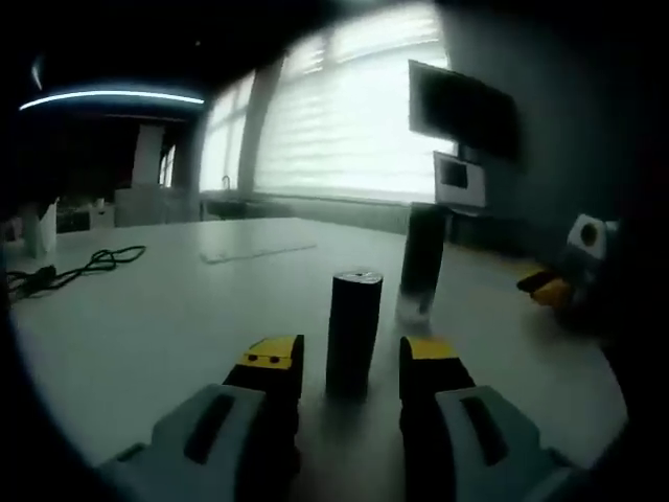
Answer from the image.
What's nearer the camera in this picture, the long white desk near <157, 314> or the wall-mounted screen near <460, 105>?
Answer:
long white desk
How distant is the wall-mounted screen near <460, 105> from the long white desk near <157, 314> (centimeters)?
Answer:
120.1
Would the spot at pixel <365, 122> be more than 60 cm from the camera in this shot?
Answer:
Yep
